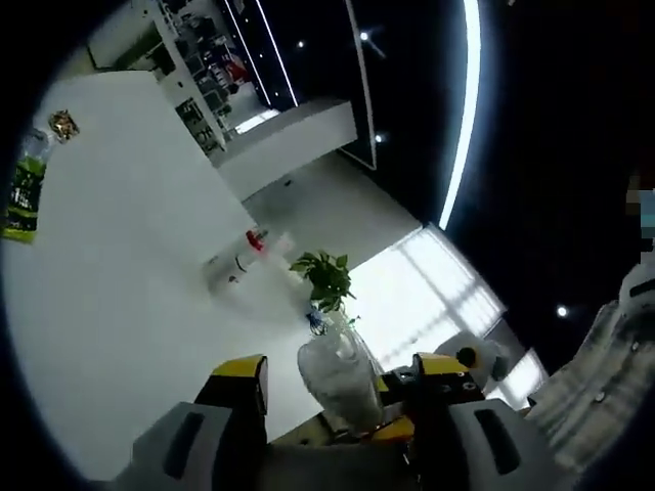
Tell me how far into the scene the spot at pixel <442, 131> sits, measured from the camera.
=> Looks like 2024 millimeters.
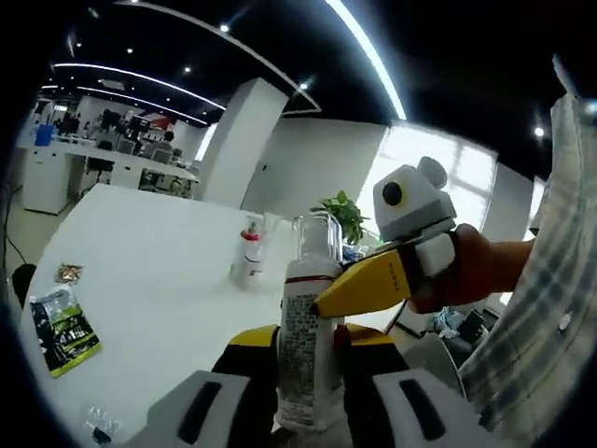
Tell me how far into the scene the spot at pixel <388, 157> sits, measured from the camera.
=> Looks like 2496 millimeters.
